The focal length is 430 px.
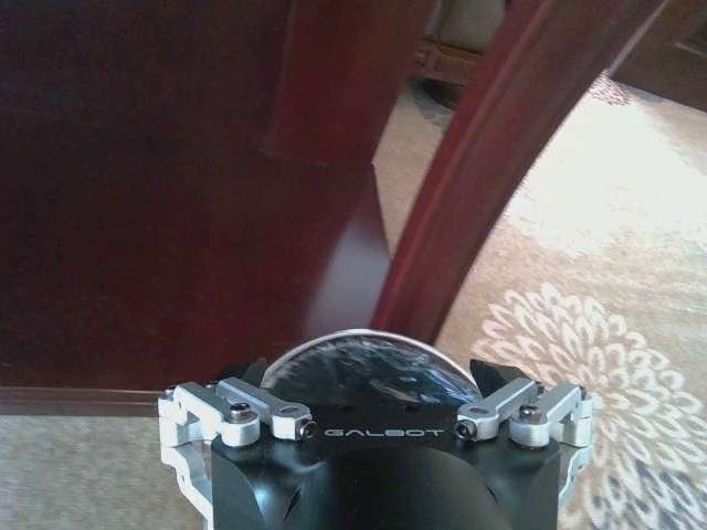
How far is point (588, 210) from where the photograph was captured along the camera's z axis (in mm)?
1046

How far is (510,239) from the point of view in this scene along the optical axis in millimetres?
902

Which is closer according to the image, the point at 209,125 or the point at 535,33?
the point at 535,33

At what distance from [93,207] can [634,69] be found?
72.59 inches

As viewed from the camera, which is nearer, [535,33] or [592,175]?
[535,33]

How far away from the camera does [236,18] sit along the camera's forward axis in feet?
1.855

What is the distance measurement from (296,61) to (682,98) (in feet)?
5.741

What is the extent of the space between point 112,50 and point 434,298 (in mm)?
541

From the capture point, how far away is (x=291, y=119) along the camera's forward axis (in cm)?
68.2

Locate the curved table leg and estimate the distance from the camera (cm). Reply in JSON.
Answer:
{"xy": [475, 188], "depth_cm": 34.6}

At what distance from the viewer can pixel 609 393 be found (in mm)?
723

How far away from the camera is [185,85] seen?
0.623m

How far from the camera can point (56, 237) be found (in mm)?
537

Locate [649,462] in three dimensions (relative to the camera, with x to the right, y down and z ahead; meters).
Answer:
(0.466, 0.302, 0.665)

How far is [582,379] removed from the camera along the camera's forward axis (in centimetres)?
72.7

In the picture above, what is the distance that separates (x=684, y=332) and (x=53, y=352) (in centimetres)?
108.0

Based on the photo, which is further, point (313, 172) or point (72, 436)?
point (313, 172)

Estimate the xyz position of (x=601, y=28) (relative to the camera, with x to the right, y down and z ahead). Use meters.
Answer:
(0.146, -0.139, 0.247)
